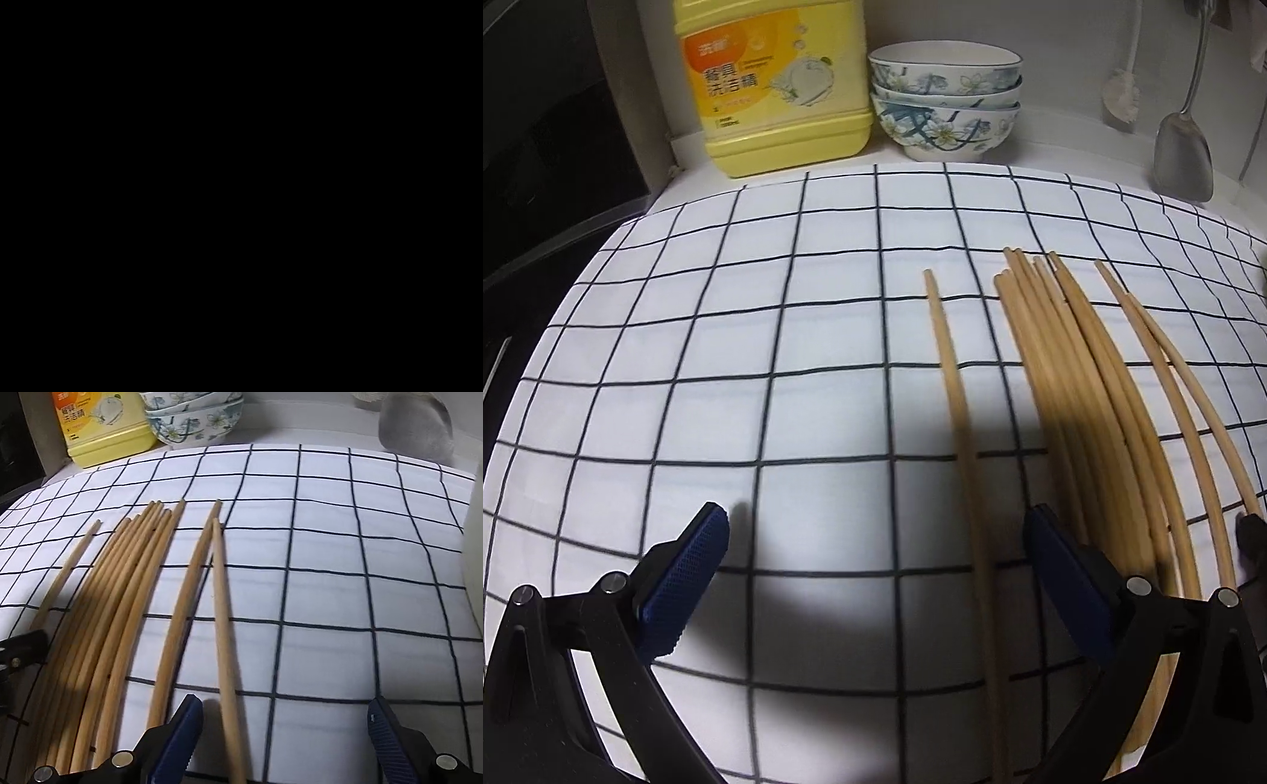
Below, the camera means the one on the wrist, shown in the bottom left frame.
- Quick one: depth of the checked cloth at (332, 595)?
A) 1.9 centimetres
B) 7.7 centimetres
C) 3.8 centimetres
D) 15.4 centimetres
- D)
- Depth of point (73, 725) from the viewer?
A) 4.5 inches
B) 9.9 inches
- A)
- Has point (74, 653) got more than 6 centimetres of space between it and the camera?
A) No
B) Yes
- B)
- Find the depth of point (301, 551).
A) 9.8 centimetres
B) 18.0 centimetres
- B)
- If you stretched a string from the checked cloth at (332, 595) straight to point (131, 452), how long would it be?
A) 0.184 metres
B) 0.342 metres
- B)
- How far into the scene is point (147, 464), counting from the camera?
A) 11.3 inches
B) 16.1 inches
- A)
